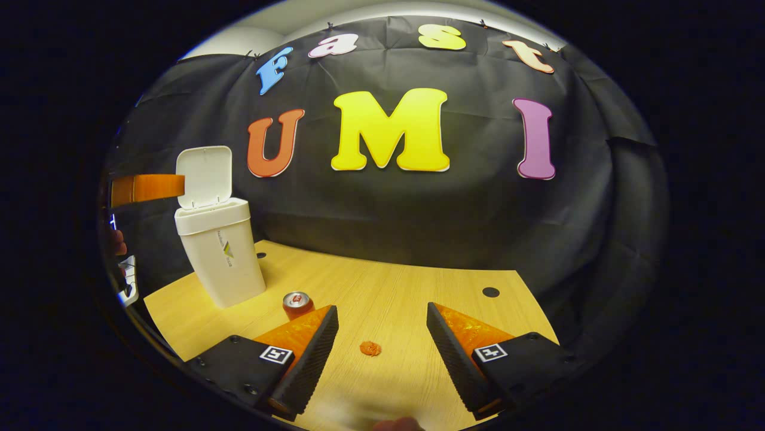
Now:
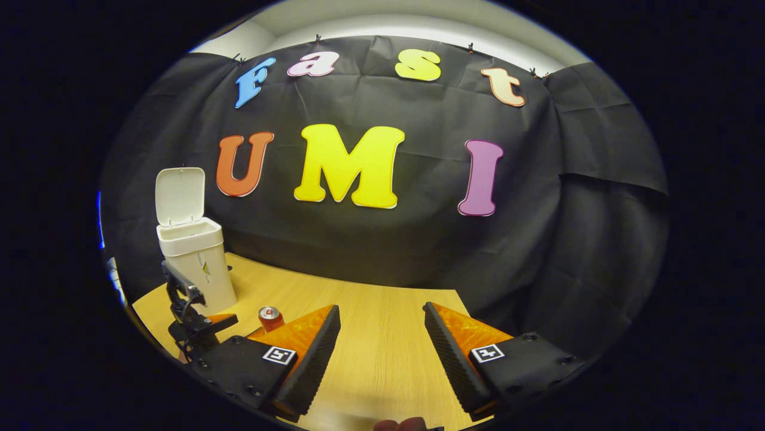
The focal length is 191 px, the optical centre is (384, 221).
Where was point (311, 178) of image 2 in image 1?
[349, 145]
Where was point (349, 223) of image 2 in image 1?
[397, 191]
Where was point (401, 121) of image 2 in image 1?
[439, 83]
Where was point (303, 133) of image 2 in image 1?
[336, 102]
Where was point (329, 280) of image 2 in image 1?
[375, 262]
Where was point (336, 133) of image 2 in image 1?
[372, 98]
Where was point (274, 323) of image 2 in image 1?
[300, 312]
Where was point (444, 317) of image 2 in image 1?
on the gripper
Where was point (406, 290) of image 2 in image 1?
[462, 272]
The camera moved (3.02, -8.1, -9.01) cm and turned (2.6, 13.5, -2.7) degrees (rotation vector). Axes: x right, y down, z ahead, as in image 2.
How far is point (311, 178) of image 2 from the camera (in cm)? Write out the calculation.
Match in image 1: (349, 145)
Lens distortion: too large to triangulate
Depth by eye ≈ 61.4 cm
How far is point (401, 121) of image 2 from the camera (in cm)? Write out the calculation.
Match in image 1: (439, 83)
Lens distortion: too large to triangulate
Depth by eye ≈ 57.9 cm
